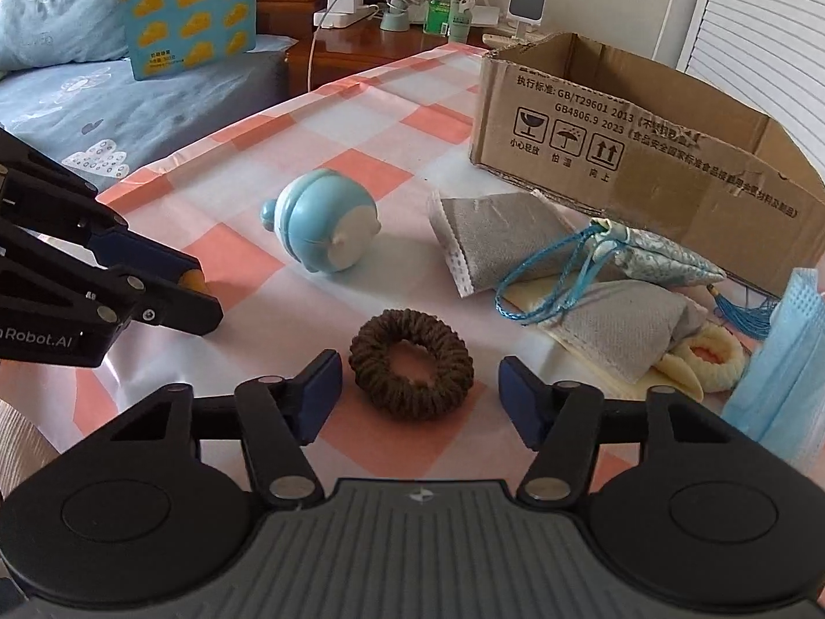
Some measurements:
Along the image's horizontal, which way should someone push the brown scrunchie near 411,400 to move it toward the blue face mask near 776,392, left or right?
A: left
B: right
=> B
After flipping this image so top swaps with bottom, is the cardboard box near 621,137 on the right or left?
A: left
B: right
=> B
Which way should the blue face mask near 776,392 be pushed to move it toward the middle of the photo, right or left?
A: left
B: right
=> A
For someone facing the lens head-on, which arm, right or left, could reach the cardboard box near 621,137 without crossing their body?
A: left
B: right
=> A
